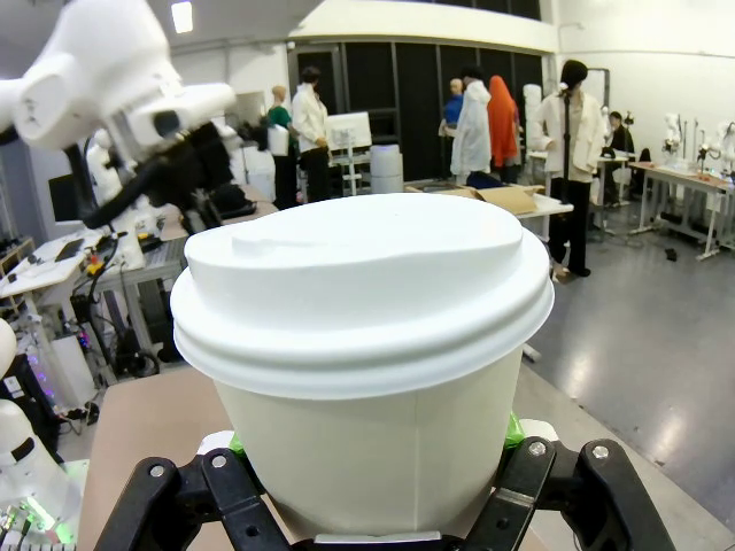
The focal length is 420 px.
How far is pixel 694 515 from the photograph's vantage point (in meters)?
1.091

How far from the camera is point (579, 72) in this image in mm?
2471

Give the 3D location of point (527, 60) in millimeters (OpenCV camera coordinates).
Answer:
(3059, -4315, 6826)

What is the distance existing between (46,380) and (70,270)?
0.827 metres

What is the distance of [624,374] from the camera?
1.994 meters

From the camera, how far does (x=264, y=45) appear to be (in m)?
5.423

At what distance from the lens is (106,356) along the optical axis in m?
2.095

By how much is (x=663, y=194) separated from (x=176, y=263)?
17.716 feet

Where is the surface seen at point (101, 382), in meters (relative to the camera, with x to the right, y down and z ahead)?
(-1.689, 0.617, 2.238)

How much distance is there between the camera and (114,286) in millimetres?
1838

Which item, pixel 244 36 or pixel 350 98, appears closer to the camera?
pixel 244 36

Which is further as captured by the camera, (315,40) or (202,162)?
(315,40)

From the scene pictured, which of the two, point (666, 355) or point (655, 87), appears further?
point (655, 87)

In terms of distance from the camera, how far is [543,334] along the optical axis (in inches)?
96.64

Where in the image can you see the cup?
[368, 333]

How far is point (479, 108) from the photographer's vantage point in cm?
335.7

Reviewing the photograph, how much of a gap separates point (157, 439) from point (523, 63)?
8.323 m

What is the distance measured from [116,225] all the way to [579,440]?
7.929 ft
